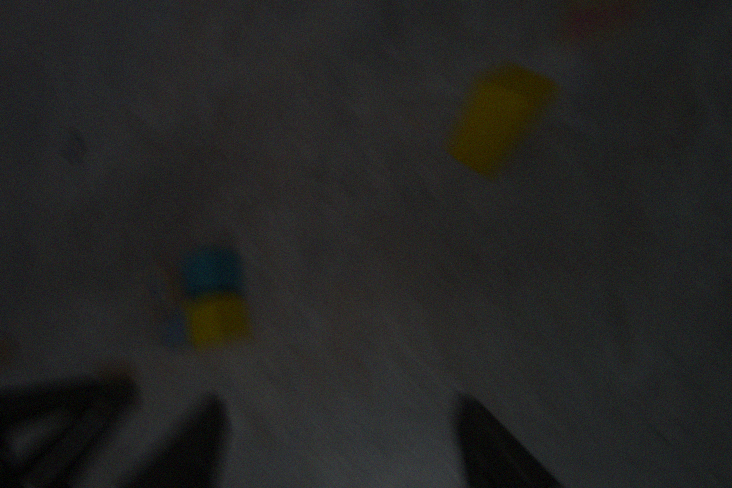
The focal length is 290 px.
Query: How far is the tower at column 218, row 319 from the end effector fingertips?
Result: Looks like 14.6 cm.
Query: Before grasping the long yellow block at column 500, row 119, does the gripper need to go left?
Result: No.
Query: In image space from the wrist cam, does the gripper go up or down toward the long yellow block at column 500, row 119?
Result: That's a move up.
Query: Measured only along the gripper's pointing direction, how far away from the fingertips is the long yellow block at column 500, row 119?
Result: 10.1 cm or so.
